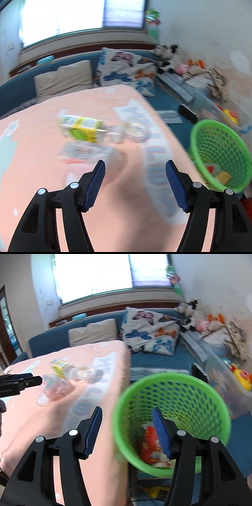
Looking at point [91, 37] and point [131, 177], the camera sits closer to point [131, 177].
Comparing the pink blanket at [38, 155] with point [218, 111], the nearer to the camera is the pink blanket at [38, 155].
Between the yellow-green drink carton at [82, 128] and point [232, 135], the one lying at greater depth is point [232, 135].
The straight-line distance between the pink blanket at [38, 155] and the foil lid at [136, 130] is 27.1 centimetres.
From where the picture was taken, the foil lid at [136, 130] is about 28.3 centimetres away.
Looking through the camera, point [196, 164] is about 23.8 centimetres away.
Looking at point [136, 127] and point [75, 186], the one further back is point [136, 127].
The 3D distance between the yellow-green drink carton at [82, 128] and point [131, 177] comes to 14.9 centimetres.
